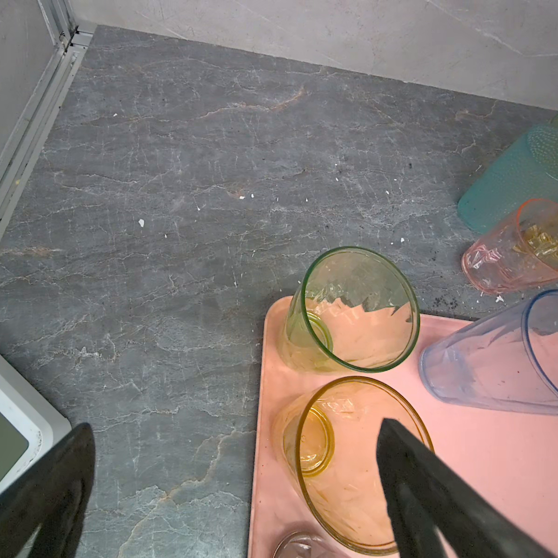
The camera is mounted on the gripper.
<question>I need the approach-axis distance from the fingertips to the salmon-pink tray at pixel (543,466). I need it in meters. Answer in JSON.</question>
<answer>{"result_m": 0.133}</answer>
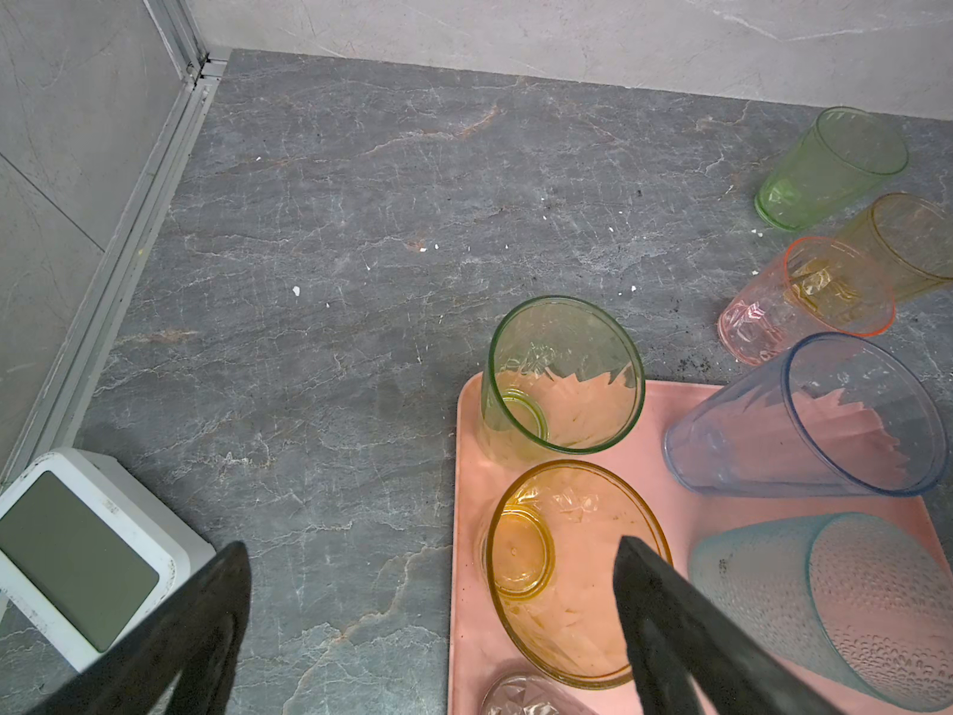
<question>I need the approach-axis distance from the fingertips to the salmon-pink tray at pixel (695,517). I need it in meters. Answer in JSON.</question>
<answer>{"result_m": 0.163}</answer>
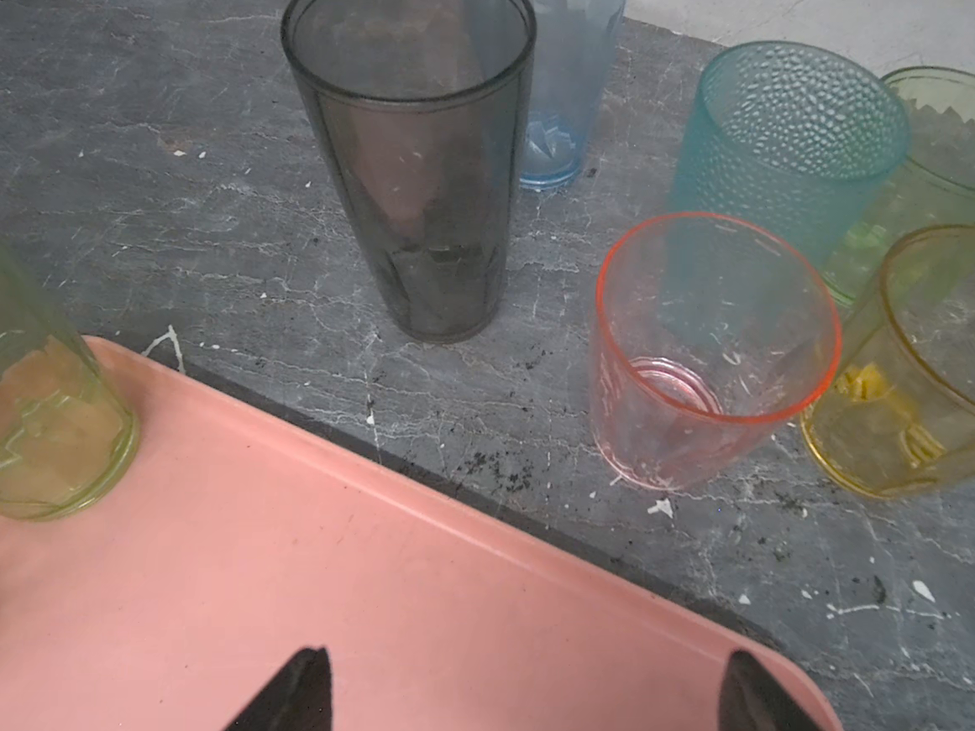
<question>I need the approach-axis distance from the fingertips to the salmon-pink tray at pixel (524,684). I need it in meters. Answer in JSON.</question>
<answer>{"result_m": 0.074}</answer>
